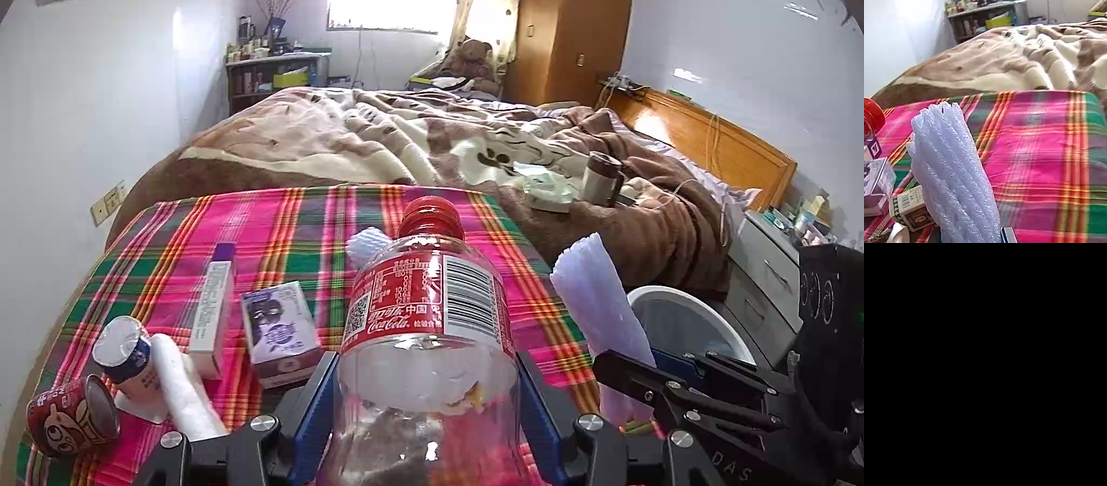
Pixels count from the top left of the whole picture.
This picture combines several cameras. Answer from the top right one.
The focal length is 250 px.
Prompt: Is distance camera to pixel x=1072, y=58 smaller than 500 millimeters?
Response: no

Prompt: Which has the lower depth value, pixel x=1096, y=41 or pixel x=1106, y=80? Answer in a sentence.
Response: Pixel x=1106, y=80 sits closer.

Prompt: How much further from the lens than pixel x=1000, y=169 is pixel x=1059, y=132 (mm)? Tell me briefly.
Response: 45 millimeters more distance.

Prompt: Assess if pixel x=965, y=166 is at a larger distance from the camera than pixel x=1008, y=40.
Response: no

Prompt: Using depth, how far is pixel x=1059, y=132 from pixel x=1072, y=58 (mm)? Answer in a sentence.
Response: I'd say 549 millimeters.

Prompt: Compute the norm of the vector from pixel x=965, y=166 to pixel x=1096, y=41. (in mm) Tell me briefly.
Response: Just about 849 millimeters.

